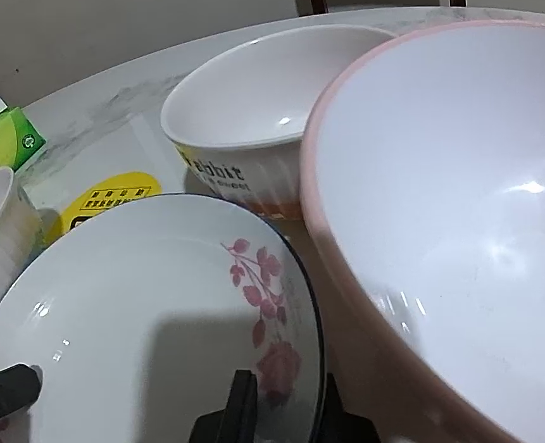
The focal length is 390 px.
deeper of point (468,229) and point (12,219) ... point (12,219)
point (488,138) distance from lens (centimeters) ... 12.1
Euclidean distance point (12,219) to point (117,138) (centimeters) ... 16.0
distance between point (468,229) and point (27,337) (centimeters) ... 20.4
camera proximity point (290,254) vs point (117,138) ... point (290,254)
